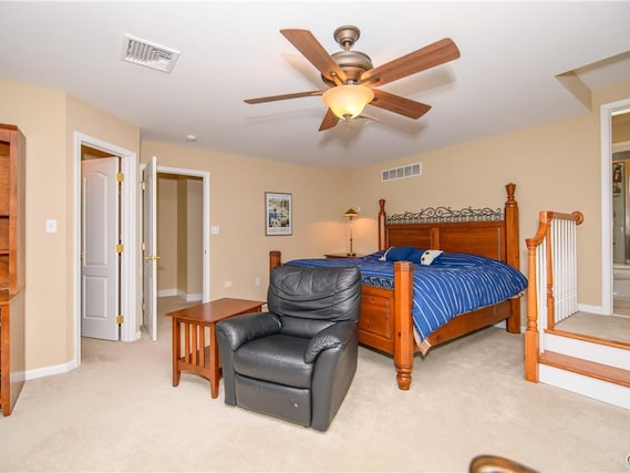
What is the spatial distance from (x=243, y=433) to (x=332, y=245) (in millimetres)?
4687

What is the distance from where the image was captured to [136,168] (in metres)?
3.73

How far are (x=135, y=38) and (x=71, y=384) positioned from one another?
2.67 metres

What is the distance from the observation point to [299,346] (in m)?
2.21

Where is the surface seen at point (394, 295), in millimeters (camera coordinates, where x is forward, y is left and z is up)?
(2694, -662, -489)

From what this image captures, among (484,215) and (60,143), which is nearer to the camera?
(60,143)

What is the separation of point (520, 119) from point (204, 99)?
343 cm

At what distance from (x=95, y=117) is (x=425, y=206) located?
4389 mm

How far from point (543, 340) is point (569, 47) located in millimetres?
2256

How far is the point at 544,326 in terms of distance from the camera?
2759 mm

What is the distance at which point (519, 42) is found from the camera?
2176 millimetres

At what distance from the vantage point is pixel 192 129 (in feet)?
12.7

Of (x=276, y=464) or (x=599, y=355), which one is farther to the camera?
(x=599, y=355)

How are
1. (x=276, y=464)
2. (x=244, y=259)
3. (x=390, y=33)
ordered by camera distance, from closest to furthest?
(x=276, y=464), (x=390, y=33), (x=244, y=259)

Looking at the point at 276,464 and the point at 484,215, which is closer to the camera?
the point at 276,464

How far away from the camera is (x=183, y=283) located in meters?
6.47

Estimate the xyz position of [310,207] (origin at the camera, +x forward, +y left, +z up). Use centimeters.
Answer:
(612, 9, 55)

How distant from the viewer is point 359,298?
99.2 inches

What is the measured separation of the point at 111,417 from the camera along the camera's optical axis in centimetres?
214

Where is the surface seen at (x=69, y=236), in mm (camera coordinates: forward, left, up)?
(2925, 2253, 0)

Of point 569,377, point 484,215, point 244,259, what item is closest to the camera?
point 569,377

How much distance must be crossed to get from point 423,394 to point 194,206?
5.24 m

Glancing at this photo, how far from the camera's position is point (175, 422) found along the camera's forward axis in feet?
6.82
